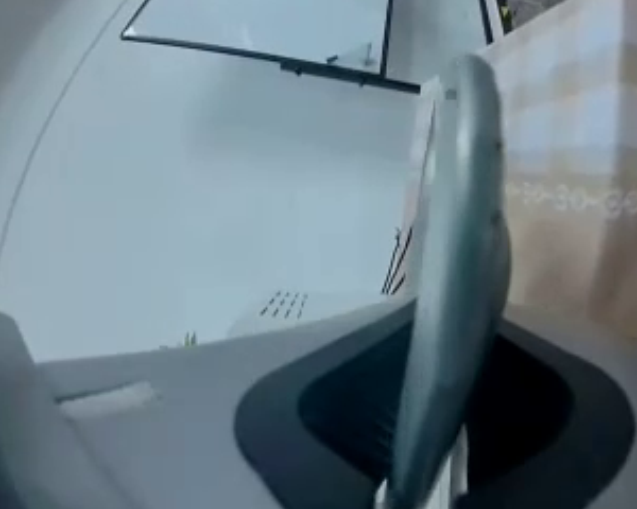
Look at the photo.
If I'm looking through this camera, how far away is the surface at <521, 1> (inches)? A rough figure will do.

around 45 inches

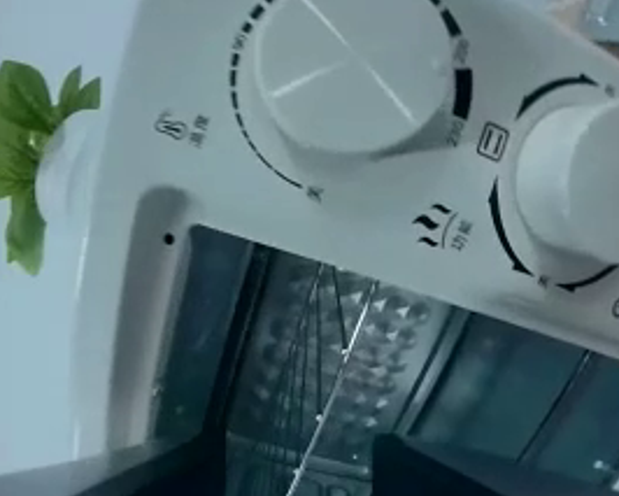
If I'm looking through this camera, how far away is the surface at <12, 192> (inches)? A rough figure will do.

around 5 inches

